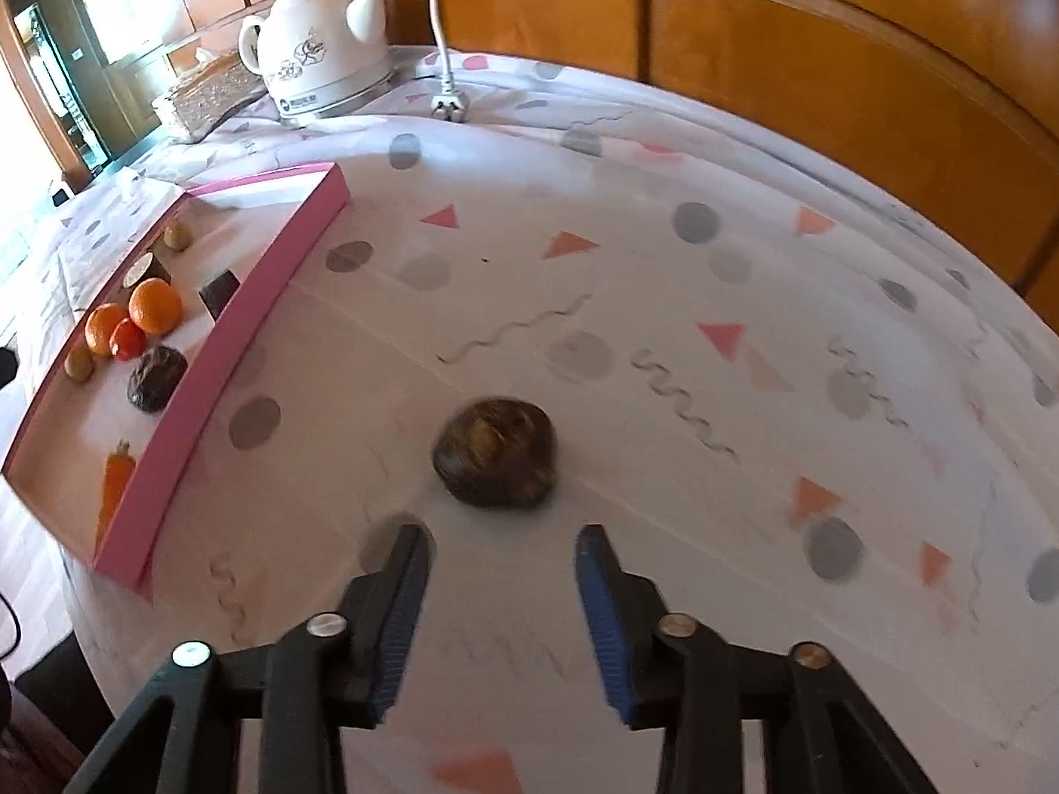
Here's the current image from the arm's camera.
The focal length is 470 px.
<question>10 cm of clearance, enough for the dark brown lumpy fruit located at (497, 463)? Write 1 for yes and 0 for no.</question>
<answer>1</answer>
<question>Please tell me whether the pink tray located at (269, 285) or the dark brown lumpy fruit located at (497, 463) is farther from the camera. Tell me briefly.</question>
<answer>The pink tray, I'd say.</answer>
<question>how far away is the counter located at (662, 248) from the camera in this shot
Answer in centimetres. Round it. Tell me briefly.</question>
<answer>Approximately 25 cm.</answer>
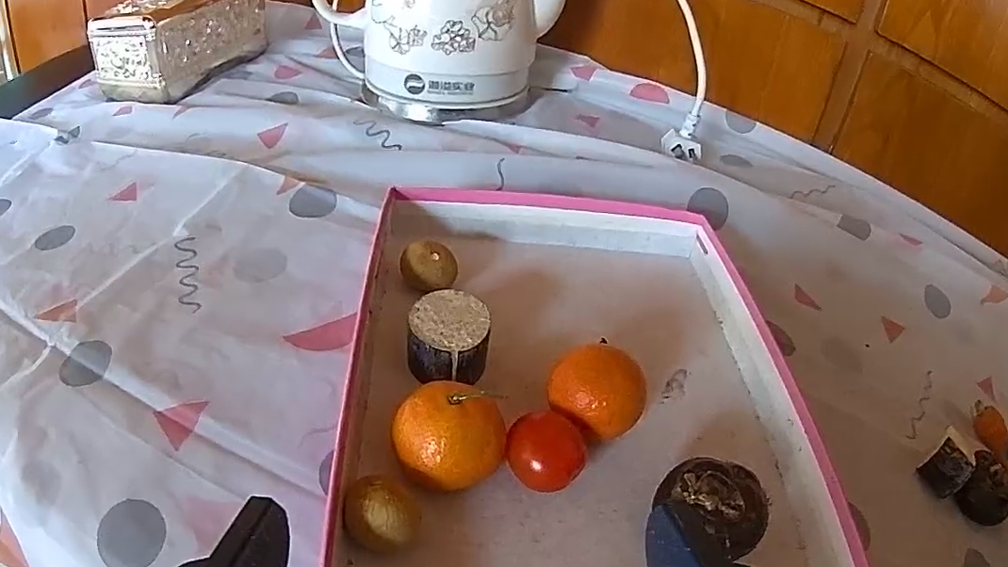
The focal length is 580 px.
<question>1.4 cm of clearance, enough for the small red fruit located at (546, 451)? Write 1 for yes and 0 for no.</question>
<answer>0</answer>
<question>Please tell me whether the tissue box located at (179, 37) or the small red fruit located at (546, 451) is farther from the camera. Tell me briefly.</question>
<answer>The tissue box, I'd say.</answer>
